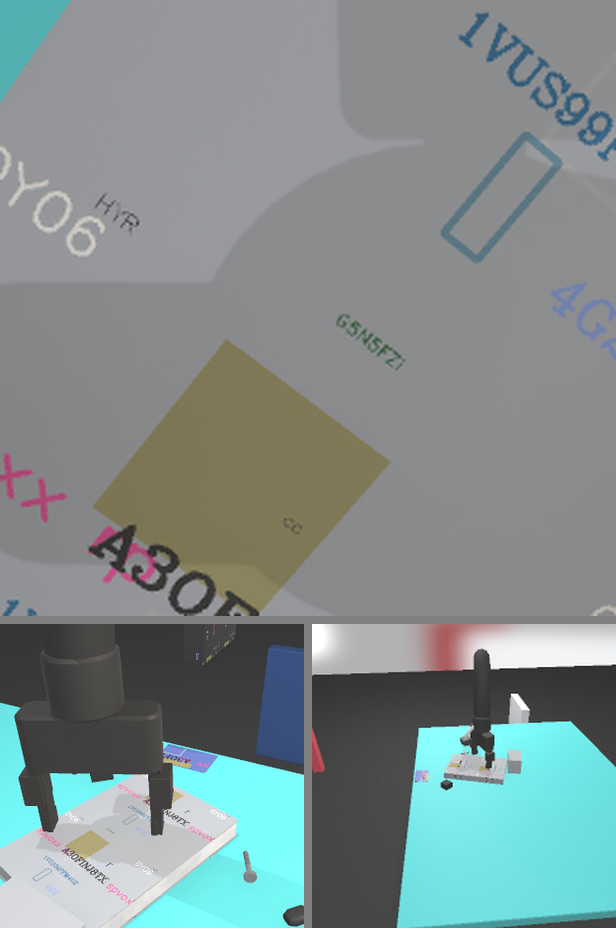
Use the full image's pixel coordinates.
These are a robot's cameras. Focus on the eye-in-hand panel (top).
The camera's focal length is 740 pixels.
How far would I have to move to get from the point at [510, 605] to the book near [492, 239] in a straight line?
around 2.5 inches
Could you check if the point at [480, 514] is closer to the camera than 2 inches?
no
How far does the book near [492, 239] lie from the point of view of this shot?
around 4.5 inches
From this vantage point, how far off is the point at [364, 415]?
around 4.9 inches
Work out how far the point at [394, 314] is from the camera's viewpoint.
around 4.7 inches
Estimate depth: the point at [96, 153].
around 4.6 inches
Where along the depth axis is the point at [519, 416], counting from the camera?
around 4.8 inches
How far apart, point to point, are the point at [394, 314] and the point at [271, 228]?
around 0.9 inches
